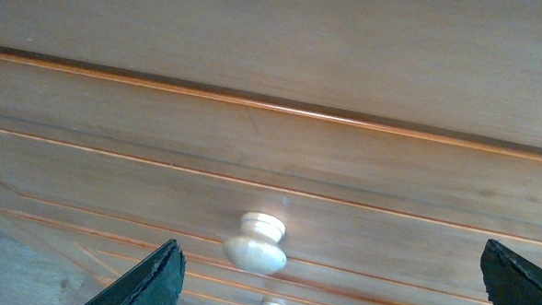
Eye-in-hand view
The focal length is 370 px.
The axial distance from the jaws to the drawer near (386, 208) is 1.9 cm.
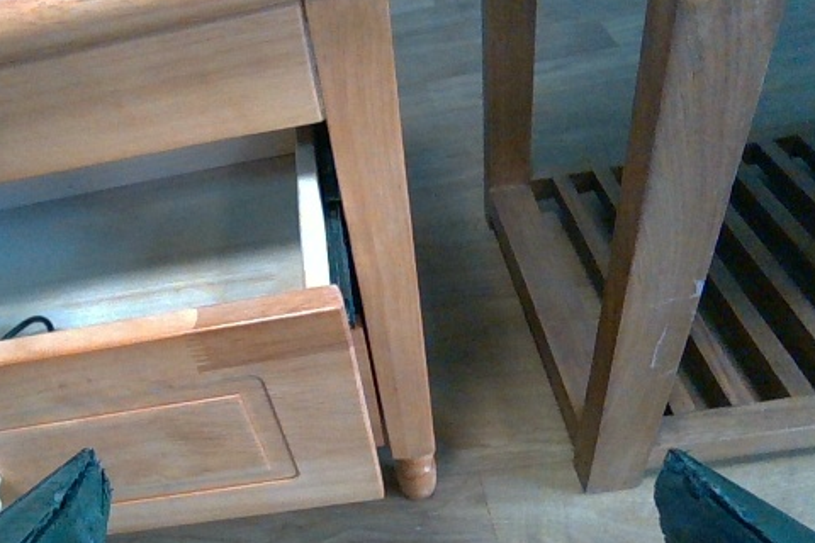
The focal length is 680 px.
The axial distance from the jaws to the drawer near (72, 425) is 15.4 cm.
